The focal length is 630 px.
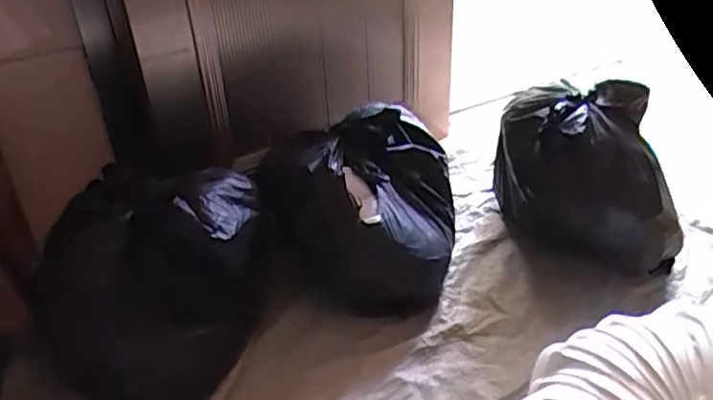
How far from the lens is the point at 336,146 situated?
3.735 feet

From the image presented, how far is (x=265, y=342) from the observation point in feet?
3.449

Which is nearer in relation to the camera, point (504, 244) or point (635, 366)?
point (635, 366)

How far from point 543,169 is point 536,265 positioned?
184 mm

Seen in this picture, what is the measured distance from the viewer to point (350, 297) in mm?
1117

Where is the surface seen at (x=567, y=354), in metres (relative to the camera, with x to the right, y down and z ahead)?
(0.299, 0.219, 0.892)

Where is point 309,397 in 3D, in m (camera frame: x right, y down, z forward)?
(-0.077, 0.323, 1.027)

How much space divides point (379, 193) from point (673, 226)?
1.738ft

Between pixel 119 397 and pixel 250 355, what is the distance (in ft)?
0.688

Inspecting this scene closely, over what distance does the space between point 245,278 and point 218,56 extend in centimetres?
46.1

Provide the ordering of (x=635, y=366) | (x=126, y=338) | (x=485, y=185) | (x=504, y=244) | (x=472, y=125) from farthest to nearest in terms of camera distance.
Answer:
(x=472, y=125), (x=485, y=185), (x=504, y=244), (x=126, y=338), (x=635, y=366)

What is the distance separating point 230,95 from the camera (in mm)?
1339

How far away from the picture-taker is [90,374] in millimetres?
986

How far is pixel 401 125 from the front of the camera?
3.934 ft

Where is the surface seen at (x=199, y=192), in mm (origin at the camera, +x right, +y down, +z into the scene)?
(-238, -11, 958)

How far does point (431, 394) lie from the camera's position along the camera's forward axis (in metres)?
1.013

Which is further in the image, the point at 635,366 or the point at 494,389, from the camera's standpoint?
the point at 494,389

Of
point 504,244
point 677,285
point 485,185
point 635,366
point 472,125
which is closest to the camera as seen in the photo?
point 635,366

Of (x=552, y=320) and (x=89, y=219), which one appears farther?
(x=552, y=320)

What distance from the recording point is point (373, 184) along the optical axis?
113.2 cm

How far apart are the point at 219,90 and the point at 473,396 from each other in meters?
0.775

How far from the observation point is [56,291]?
0.951 meters

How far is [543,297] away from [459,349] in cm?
22.0
